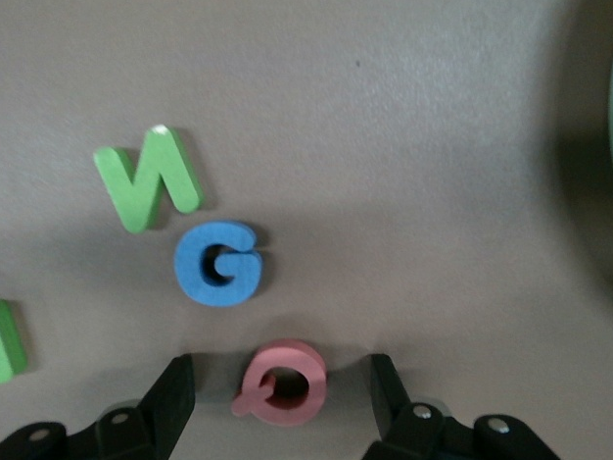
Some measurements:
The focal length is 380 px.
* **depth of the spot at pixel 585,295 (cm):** 14.0
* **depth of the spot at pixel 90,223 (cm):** 14.2
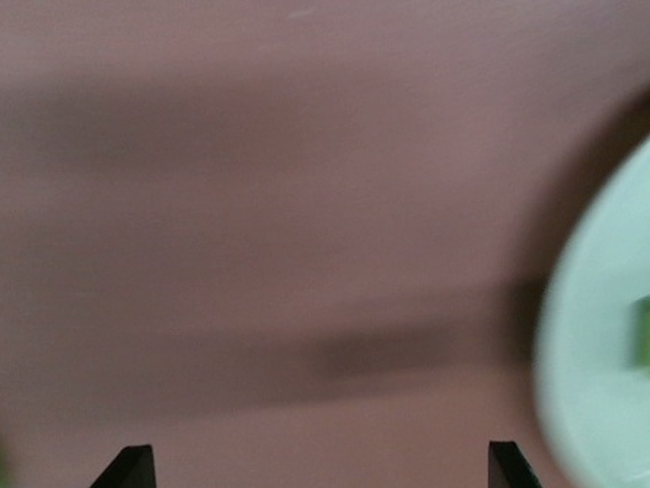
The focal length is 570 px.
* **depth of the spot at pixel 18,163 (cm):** 19.5
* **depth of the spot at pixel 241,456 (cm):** 23.3
